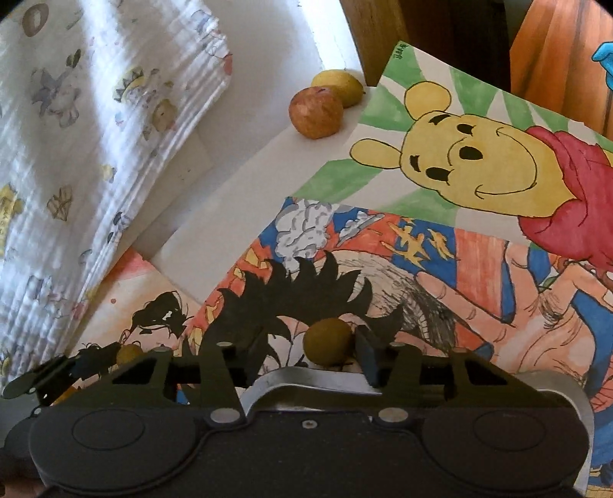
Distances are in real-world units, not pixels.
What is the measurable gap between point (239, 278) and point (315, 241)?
68mm

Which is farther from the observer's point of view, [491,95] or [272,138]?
[272,138]

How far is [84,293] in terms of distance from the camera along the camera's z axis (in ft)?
0.740

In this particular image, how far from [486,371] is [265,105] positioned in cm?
35.9

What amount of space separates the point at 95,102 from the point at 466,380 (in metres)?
0.305

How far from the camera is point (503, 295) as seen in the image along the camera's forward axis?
133 millimetres

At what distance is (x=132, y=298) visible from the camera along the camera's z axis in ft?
0.847

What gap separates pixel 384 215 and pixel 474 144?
13.8 cm

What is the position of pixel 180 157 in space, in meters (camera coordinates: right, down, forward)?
(-0.138, -0.115, 0.272)

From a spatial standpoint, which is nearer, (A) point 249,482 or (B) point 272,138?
(A) point 249,482

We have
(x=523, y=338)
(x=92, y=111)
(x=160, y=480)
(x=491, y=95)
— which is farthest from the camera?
(x=491, y=95)

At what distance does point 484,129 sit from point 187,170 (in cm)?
32.3

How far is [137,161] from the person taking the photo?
0.217m

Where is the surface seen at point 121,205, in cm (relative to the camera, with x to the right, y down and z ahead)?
(-17.8, -5.5, 22.6)

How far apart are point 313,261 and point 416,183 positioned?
0.361 ft

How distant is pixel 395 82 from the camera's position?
0.905 feet

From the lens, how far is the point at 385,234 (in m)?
0.190

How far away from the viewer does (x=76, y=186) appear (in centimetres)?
18.7

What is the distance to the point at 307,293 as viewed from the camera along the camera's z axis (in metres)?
0.198

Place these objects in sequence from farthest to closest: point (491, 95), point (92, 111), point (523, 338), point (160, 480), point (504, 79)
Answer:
point (504, 79) → point (491, 95) → point (92, 111) → point (523, 338) → point (160, 480)

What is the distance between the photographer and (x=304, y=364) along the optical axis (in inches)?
6.61

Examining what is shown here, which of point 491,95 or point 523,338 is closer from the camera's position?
point 523,338

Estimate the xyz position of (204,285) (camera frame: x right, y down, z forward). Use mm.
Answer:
(-91, 19, 239)
